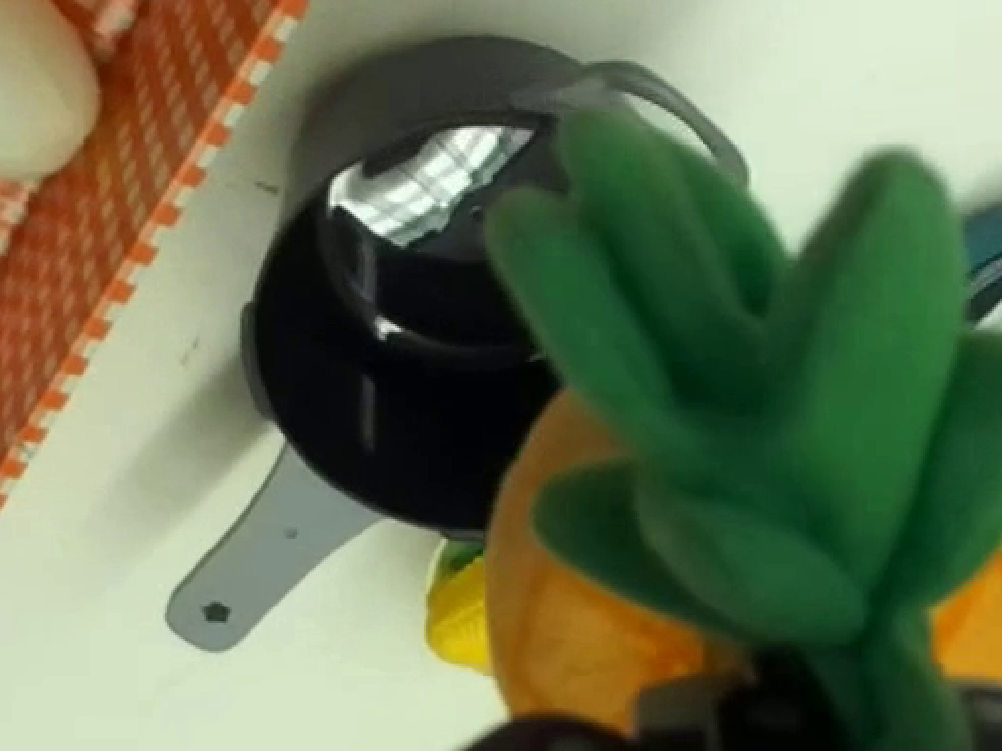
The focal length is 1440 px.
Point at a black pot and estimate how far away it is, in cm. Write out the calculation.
Location: (397, 370)
Edge pixels: (172, 627), (583, 63)
Span in pixels = √((583 − 172)² + (627 − 63)²) = 698 px
True span ≈ 18.8 cm
Distance from the camera = focal length × true span ÷ span in pixels = 1440 × 18.8 ÷ 698 = 38.8 cm
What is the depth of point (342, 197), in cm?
35.5
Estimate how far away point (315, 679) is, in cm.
50.7
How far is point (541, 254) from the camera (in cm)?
14.4
